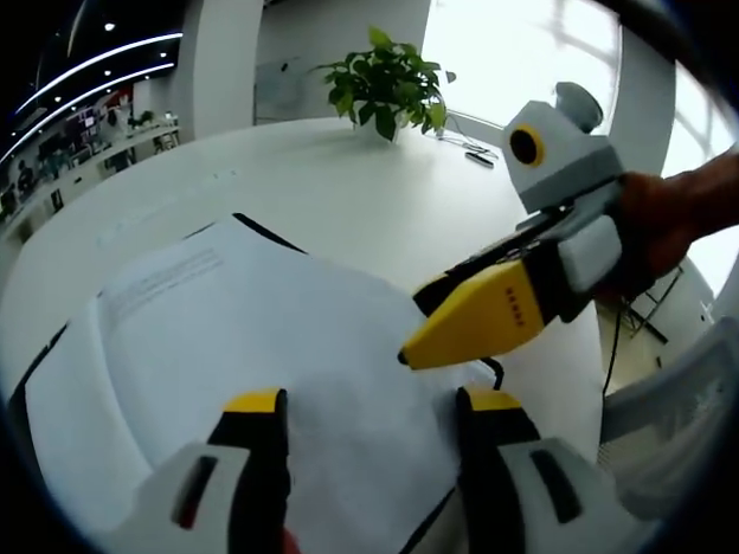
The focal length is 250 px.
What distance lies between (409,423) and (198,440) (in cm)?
11.2

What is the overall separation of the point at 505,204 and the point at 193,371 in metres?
0.521

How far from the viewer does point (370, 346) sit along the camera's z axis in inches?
5.74

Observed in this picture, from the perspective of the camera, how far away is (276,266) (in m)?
0.194

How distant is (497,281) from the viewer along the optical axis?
0.241 feet

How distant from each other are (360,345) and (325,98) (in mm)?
2880

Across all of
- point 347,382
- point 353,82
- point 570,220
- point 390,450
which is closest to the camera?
point 570,220

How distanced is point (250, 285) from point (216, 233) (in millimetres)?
99

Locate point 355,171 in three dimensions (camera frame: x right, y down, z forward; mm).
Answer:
(-25, -191, 421)

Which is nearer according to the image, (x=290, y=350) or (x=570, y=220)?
(x=570, y=220)

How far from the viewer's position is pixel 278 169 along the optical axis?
39.7 cm

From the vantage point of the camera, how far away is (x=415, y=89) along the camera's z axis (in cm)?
48.1

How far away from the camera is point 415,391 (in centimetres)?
12.4

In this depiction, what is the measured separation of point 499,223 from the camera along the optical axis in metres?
0.344

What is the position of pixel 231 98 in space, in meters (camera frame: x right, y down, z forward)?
(-1.438, -1.847, 1.796)

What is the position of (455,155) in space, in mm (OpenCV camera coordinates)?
(277, -394, 708)

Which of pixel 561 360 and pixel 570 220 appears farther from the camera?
pixel 561 360

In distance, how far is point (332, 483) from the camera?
85mm

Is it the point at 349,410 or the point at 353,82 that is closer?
the point at 349,410

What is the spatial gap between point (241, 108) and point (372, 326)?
9.638 ft

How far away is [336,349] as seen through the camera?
14.3cm

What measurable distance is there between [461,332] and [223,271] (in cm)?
18.4

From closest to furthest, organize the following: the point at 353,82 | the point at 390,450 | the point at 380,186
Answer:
the point at 390,450 → the point at 380,186 → the point at 353,82
